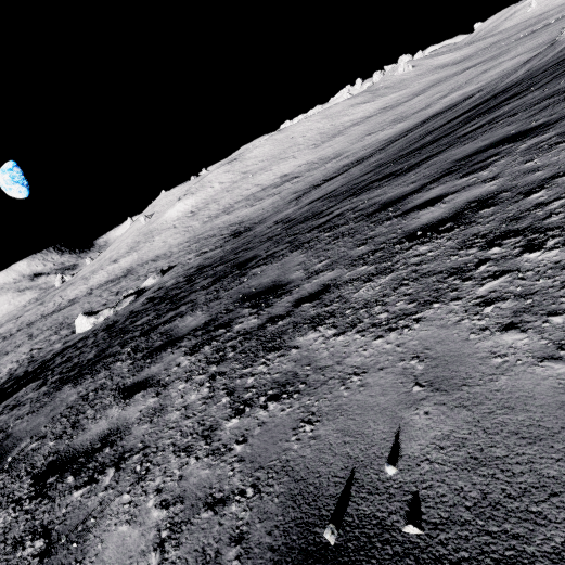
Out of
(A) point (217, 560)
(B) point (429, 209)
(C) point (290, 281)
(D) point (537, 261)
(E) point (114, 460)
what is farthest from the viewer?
(C) point (290, 281)

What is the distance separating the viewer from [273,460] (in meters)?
1.72

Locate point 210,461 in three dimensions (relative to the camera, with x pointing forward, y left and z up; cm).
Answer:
(199, 40, -100)

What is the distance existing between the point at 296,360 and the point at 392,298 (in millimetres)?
823

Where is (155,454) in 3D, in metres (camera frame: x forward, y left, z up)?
(2.40, 0.87, -1.17)

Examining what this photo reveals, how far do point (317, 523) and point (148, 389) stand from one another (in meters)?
2.91

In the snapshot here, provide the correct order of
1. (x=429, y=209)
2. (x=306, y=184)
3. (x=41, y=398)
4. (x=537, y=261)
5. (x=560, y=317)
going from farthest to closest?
(x=306, y=184), (x=41, y=398), (x=429, y=209), (x=537, y=261), (x=560, y=317)

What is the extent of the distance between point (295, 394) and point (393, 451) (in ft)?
2.67

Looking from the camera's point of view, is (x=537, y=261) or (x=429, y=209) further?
(x=429, y=209)

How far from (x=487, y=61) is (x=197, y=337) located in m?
64.9

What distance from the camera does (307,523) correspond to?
4.34ft

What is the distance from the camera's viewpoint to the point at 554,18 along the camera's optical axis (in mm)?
61956

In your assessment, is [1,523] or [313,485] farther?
[1,523]

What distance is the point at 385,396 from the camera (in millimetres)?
1684

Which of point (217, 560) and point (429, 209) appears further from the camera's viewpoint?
point (429, 209)

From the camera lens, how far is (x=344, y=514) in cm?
127

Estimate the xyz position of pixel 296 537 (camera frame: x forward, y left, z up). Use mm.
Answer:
(1296, -50, -922)

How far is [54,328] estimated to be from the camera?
37392 millimetres

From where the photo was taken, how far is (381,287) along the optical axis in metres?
2.80

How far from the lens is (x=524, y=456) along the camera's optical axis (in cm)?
111

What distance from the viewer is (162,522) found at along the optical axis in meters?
1.77

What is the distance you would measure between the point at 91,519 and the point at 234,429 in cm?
96

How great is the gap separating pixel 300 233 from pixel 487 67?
53176 mm
